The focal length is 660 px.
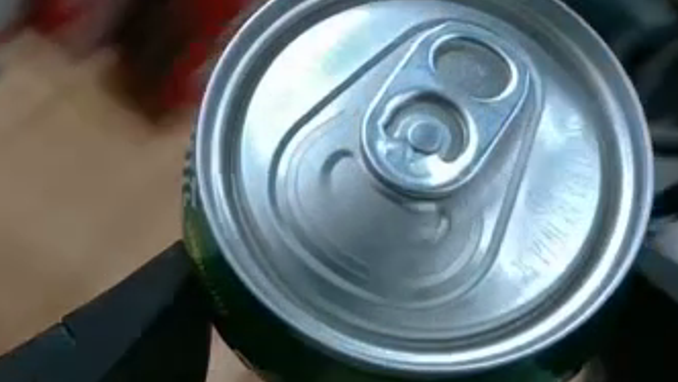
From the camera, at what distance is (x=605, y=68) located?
0.089 metres

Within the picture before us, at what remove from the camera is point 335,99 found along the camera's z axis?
0.282 ft

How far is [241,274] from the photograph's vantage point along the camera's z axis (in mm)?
78

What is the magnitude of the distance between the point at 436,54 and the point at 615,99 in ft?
0.082

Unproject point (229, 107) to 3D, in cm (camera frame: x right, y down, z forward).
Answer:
(-1.4, -1.1, 8.5)

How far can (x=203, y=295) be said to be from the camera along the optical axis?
0.295 feet

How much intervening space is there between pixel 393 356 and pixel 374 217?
0.054 ft

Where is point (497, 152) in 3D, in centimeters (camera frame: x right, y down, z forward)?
(2.0, -0.5, 8.3)

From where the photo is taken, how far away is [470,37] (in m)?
0.087

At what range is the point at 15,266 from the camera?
444mm

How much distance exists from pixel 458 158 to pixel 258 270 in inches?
1.09

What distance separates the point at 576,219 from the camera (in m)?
0.082

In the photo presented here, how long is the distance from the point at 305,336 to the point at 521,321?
0.025 m

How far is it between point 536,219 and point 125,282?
2.09 inches

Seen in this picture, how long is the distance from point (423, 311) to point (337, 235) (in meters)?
0.013

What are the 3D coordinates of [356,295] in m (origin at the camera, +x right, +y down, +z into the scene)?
(0.002, 0.012, 0.079)

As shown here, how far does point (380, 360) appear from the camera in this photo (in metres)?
0.076

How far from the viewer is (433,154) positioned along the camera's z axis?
3.20 inches
